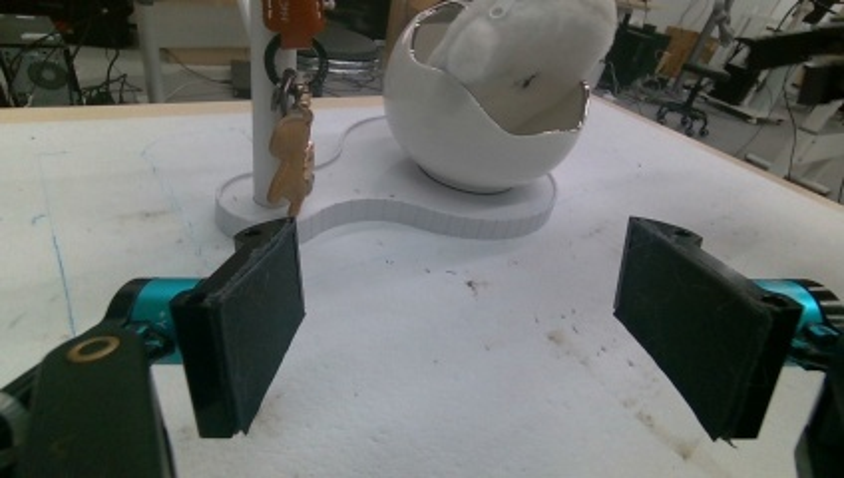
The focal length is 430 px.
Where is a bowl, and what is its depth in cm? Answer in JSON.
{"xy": [488, 140], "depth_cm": 24.5}
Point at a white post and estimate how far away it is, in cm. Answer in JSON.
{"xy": [261, 120], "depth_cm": 21.3}
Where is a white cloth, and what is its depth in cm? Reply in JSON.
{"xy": [518, 46], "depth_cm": 22.8}
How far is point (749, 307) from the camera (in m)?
0.07
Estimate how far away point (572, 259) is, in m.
0.28
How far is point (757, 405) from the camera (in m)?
0.07
